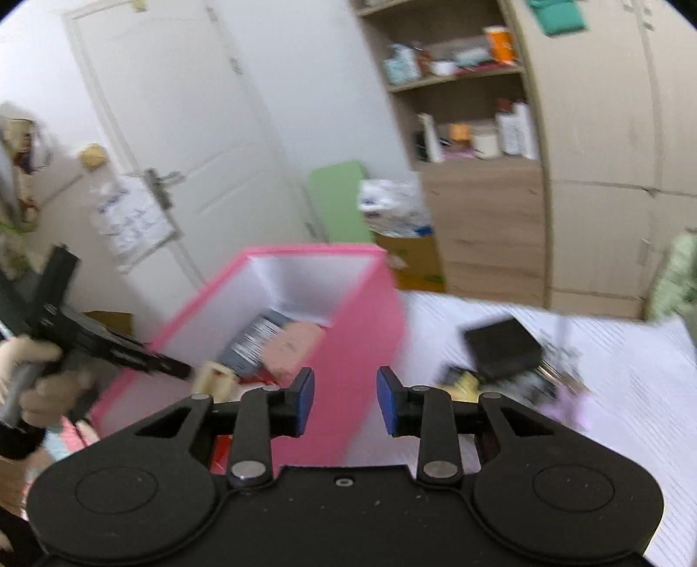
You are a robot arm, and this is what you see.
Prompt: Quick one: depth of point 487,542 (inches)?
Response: ~1.5 in.

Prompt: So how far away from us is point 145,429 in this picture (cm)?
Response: ~6.8 cm.

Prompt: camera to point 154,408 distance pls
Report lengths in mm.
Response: ~302 mm.

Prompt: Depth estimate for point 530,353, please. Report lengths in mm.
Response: ~226 mm.

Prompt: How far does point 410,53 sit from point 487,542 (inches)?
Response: ~46.8 in.

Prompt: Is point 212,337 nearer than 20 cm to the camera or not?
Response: No.

